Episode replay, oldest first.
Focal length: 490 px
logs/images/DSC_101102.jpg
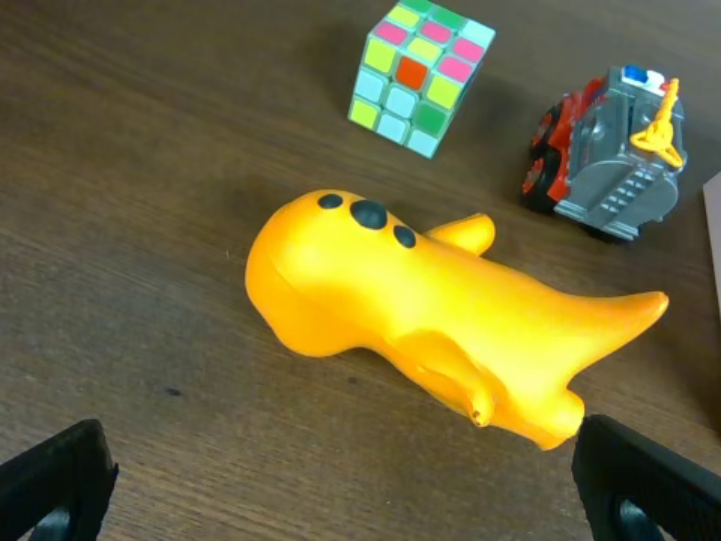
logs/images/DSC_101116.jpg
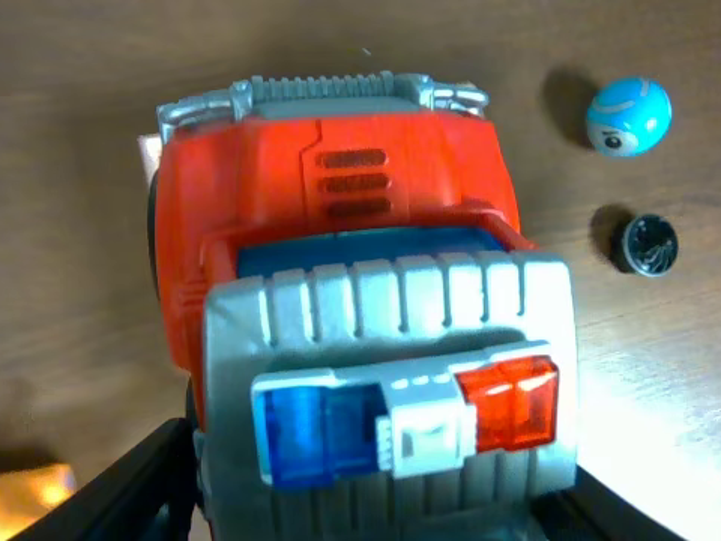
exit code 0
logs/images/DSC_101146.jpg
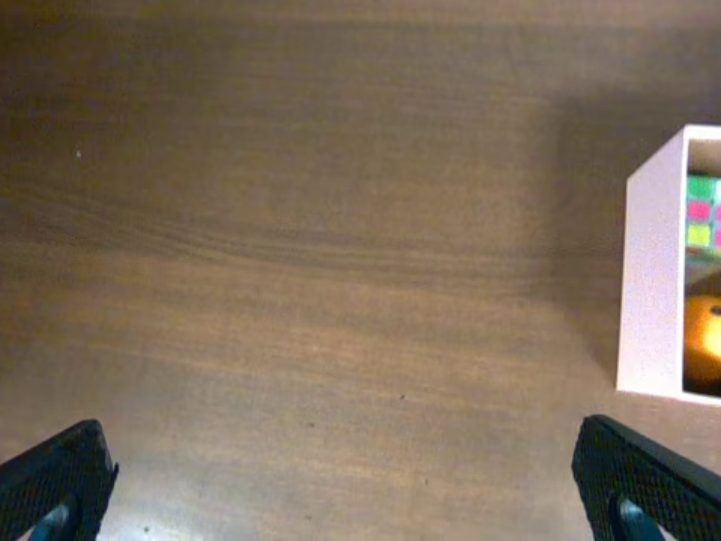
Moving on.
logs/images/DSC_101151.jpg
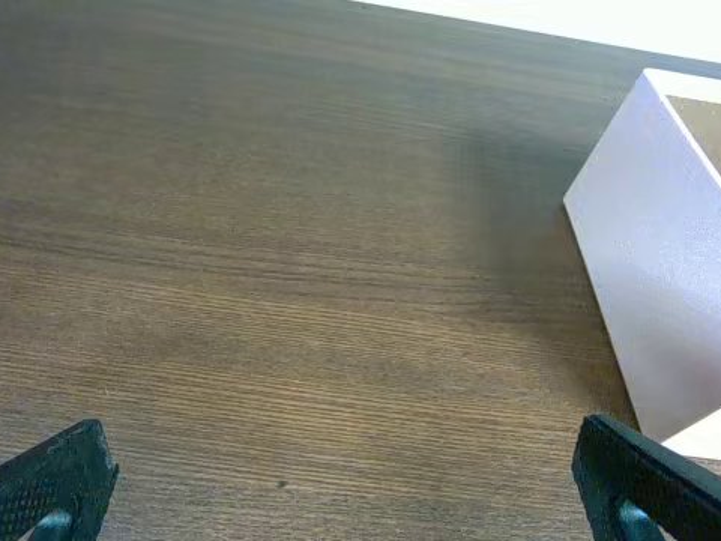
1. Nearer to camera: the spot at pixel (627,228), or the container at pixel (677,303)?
container at pixel (677,303)
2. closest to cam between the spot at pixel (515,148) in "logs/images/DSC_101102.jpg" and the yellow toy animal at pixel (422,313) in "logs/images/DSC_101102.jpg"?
yellow toy animal at pixel (422,313) in "logs/images/DSC_101102.jpg"
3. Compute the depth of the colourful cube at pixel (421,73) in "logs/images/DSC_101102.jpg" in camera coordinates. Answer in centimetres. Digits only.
25.1
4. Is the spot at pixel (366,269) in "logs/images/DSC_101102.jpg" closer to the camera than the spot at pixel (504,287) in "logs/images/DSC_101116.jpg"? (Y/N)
N
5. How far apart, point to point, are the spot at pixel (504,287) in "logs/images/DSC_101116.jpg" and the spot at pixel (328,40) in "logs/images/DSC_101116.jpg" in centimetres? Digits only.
36.3
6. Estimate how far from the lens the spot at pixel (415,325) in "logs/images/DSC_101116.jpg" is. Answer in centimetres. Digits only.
6.5
